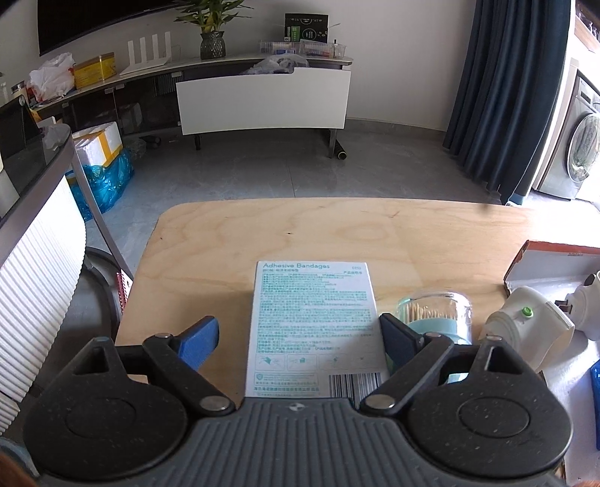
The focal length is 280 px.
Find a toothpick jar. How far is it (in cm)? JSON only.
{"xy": [437, 313], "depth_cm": 13.3}
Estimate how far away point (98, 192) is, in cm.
77.2
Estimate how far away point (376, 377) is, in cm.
12.2
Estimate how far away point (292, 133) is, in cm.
131.1
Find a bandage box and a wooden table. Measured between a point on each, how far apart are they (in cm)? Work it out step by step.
Bandage box: at (315, 330), depth ≈ 14.0 cm
Wooden table: at (225, 240), depth ≈ 22.8 cm
Difference across the image ≈ 8.6 cm
Depth difference = 22.8 - 14.0 = 8.8 cm
Straight-line distance = √(difference across the image² + depth difference²) = √(8.6² + 8.8²) = 12.3 cm
